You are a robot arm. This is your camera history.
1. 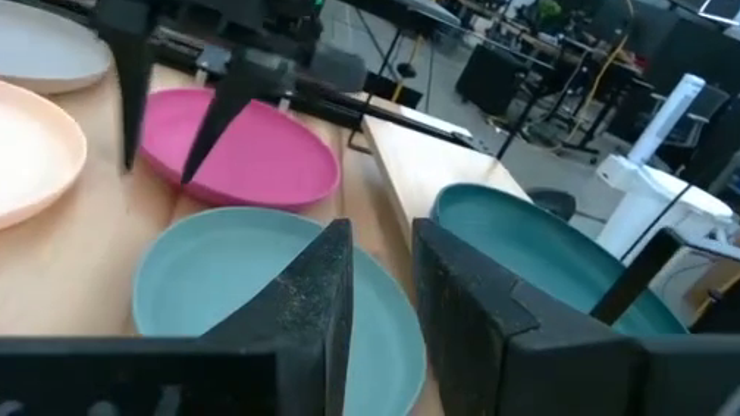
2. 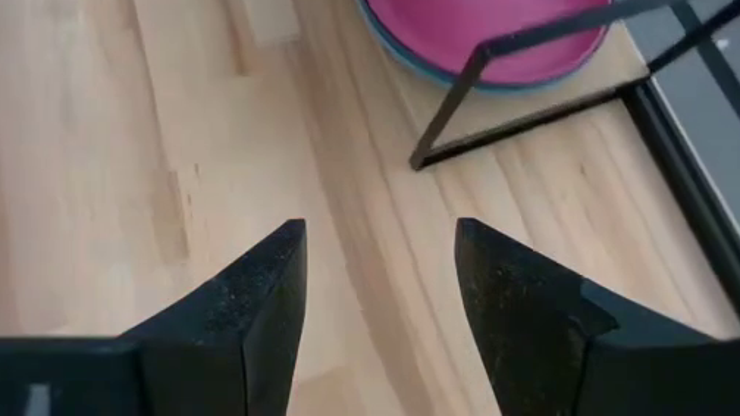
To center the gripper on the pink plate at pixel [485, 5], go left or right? right
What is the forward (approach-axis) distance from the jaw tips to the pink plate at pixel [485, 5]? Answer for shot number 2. around 27.5 cm
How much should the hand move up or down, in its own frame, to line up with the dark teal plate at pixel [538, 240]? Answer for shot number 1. 16.4 cm down
